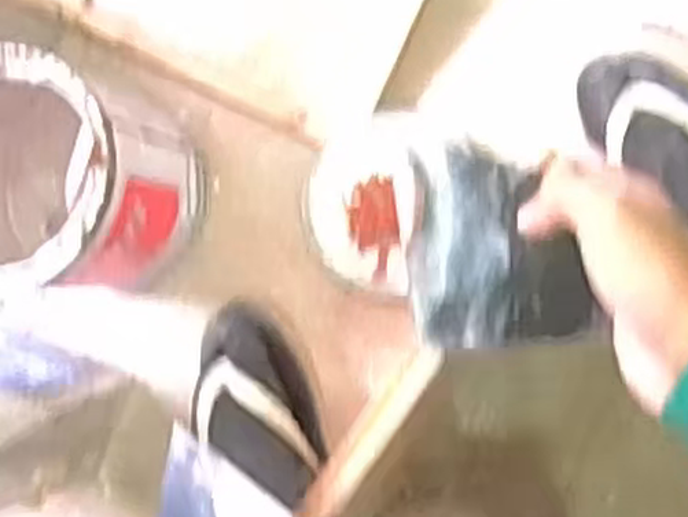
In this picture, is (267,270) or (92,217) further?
(267,270)

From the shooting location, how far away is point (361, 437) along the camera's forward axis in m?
0.514

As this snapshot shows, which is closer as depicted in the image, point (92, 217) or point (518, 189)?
point (518, 189)

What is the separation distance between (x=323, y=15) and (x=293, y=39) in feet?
0.104

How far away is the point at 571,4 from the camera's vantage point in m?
0.801

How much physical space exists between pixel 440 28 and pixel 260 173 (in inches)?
7.58

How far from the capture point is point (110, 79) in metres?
0.883

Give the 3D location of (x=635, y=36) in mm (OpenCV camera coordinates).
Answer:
(236, -179, 789)

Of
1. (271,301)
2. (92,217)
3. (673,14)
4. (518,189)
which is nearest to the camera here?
(518,189)

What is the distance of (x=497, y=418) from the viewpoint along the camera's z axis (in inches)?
32.05

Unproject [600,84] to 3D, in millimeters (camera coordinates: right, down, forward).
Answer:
(199, -134, 759)

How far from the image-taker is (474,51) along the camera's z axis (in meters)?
0.818

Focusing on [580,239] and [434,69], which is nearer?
[580,239]

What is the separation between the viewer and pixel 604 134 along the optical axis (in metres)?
0.747

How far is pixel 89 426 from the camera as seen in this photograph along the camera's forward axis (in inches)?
31.71

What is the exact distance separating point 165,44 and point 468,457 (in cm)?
42.8

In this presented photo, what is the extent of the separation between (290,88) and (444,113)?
129mm

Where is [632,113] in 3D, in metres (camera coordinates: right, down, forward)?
(0.218, -0.109, 0.738)

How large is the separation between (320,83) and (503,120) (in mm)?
154

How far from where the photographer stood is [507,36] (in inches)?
32.02

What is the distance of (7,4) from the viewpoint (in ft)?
2.731

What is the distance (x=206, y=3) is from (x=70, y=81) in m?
0.201

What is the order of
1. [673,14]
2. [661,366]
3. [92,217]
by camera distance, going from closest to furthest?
[661,366]
[92,217]
[673,14]
